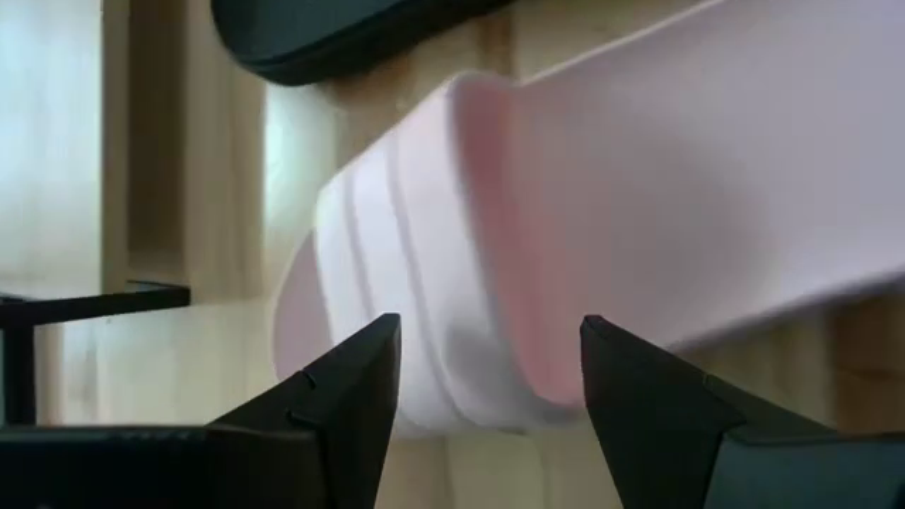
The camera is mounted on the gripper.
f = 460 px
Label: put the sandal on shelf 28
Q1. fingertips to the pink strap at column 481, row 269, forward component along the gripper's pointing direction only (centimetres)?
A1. around 2.2 centimeters

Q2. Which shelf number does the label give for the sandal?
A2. Shelf 28

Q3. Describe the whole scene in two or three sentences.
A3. A pale pink slide sandal with a wide, grooved strap rests on a light wooden surface. The two black fingers of a gripper reach in from the bottom, and part of a dark, rounded object shows at the top. At the left there is a pale wooden piece and a thin black bar.

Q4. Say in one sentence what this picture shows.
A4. A pale pink slide sandal lies on a light wooden surface in front of a gripper's two black fingers, with part of a dark object at the top.

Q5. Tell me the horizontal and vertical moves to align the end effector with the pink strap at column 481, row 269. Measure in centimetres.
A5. left: 0.3 centimeters, up: 0.9 centimeters

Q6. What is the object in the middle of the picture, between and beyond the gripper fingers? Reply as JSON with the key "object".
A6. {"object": "pink slide sandal"}

